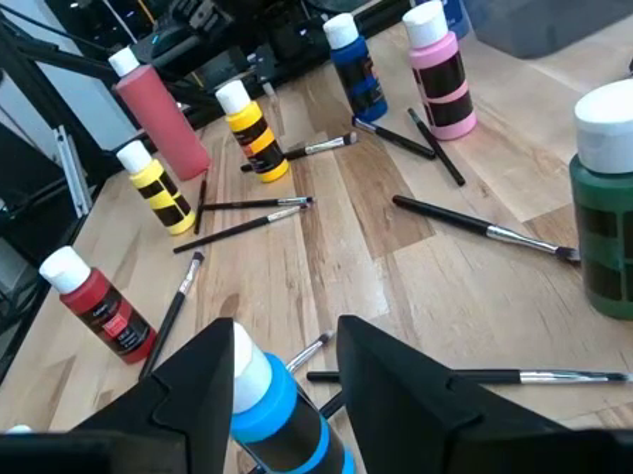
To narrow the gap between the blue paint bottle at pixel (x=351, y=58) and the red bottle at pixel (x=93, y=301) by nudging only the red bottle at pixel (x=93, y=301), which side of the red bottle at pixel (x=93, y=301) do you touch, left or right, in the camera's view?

left

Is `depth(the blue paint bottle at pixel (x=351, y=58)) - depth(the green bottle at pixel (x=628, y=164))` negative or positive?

positive

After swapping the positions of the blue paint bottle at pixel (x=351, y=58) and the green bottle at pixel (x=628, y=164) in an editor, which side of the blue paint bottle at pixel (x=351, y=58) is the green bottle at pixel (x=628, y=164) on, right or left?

left

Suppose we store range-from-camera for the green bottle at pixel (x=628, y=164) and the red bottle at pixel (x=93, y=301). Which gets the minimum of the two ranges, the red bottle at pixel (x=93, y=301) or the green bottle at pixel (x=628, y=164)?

the green bottle

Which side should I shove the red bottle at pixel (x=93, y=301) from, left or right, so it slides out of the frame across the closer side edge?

right

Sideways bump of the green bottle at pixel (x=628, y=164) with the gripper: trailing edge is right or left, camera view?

left

